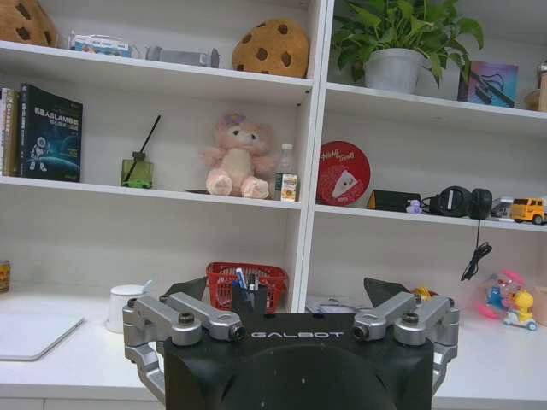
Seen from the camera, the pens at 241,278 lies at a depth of 91.2 cm.
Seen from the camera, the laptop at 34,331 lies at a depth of 72.9 cm.
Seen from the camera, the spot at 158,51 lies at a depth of 94.5 cm.
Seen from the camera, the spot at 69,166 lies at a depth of 104.0 cm.
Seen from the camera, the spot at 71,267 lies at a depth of 110.4 cm.
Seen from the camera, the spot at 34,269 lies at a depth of 109.3 cm.
